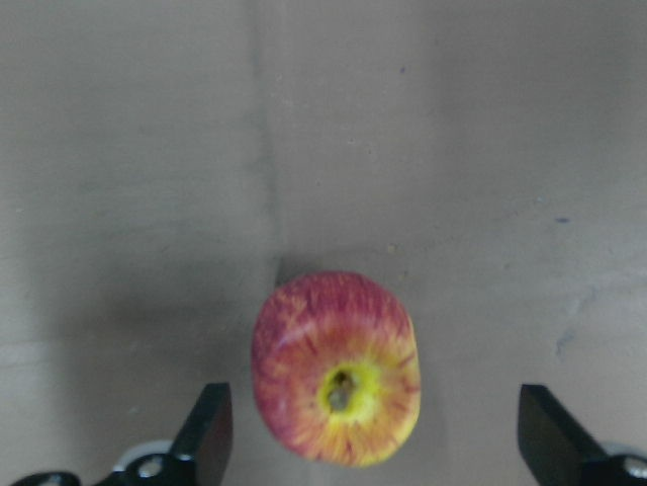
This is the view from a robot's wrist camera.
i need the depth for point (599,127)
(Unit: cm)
24.8 cm.
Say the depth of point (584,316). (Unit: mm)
259 mm.
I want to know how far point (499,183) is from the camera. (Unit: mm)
245 mm.
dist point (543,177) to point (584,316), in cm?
8.1 cm.
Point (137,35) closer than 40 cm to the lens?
Yes.
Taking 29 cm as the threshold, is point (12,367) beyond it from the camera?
No.
